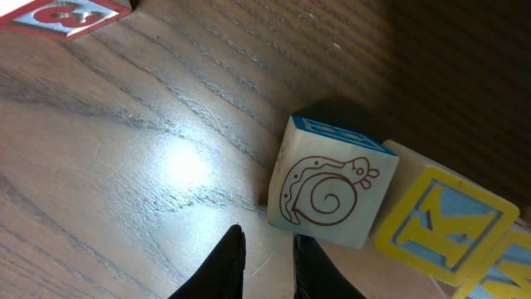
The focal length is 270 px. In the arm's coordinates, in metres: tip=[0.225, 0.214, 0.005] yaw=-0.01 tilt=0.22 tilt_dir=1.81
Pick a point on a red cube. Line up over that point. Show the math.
Red cube: at (54, 19)
Where the gripper would land: (265, 221)
Offset right in the picture ≈ -0.065 m
Offset up in the picture ≈ 0.075 m
Picture right, in the arm's axes = (cos(yaw), sin(yaw)) = (cos(-0.01), sin(-0.01)) = (1.000, -0.010)
Picture up, in the arm's axes = (-sin(yaw), cos(yaw)) = (0.010, 1.000)
Move = offset right * picture right + offset up * picture up = -0.065 * (1.000, -0.010) + 0.075 * (0.010, 1.000) = (-0.064, 0.076) m
New position = tip + move = (0.225, 0.214) + (-0.064, 0.076) = (0.161, 0.290) m
Length of the move = sqrt((-0.064)^2 + 0.076^2) = 0.099 m
Lined up before the move (within 0.02 m)? 0.099 >= 0.02, so no
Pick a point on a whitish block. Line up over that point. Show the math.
Whitish block: at (445, 220)
Where the gripper would land: (265, 221)
Offset right in the picture ≈ 0.052 m
Offset up in the picture ≈ 0.019 m
Picture right, in the arm's axes = (cos(yaw), sin(yaw)) = (cos(-0.01), sin(-0.01)) = (1.000, -0.010)
Picture up, in the arm's axes = (-sin(yaw), cos(yaw)) = (0.010, 1.000)
Move = offset right * picture right + offset up * picture up = 0.052 * (1.000, -0.010) + 0.019 * (0.010, 1.000) = (0.052, 0.018) m
New position = tip + move = (0.225, 0.214) + (0.052, 0.018) = (0.277, 0.232) m
Length of the move = sqrt(0.052^2 + 0.018^2) = 0.055 m
Lined up before the move (within 0.02 m)? 0.055 >= 0.02, so no
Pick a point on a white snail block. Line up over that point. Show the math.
White snail block: at (334, 166)
Where the gripper would land: (265, 221)
Offset right in the picture ≈ 0.021 m
Offset up in the picture ≈ 0.033 m
Picture right, in the arm's axes = (cos(yaw), sin(yaw)) = (cos(-0.01), sin(-0.01)) = (1.000, -0.010)
Picture up, in the arm's axes = (-sin(yaw), cos(yaw)) = (0.010, 1.000)
Move = offset right * picture right + offset up * picture up = 0.021 * (1.000, -0.010) + 0.033 * (0.010, 1.000) = (0.021, 0.033) m
New position = tip + move = (0.225, 0.214) + (0.021, 0.033) = (0.246, 0.247) m
Length of the move = sqrt(0.021^2 + 0.033^2) = 0.039 m
Lined up before the move (within 0.02 m)? 0.039 >= 0.02, so no
